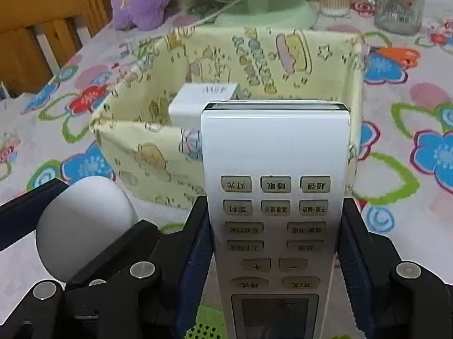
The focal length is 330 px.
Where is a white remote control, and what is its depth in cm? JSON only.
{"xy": [276, 158], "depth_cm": 9.9}
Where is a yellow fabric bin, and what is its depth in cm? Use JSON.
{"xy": [152, 156], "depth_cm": 22.4}
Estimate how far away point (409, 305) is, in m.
0.066
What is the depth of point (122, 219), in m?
0.129
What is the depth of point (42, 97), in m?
0.451
